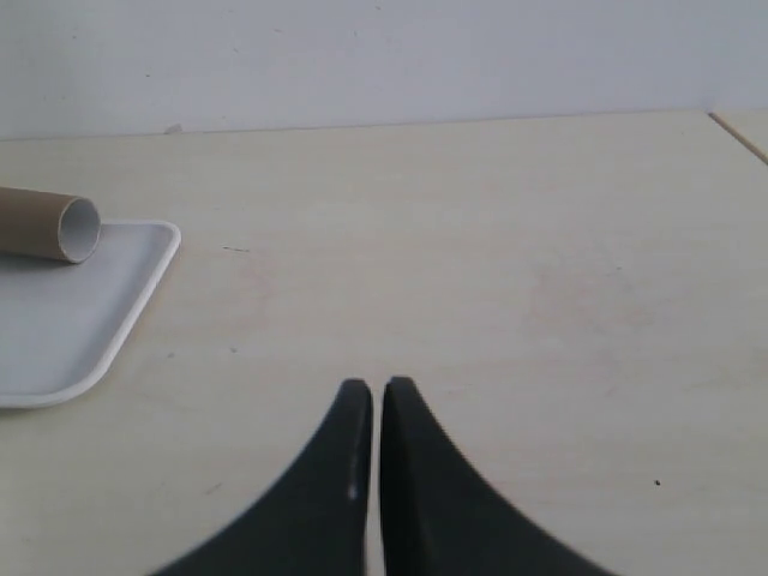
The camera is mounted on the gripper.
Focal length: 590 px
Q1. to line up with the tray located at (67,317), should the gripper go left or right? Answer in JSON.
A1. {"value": "left"}

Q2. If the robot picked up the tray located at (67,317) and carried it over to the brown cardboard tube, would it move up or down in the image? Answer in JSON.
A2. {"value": "up"}

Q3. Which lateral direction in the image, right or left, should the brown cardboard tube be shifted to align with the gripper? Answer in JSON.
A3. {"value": "right"}

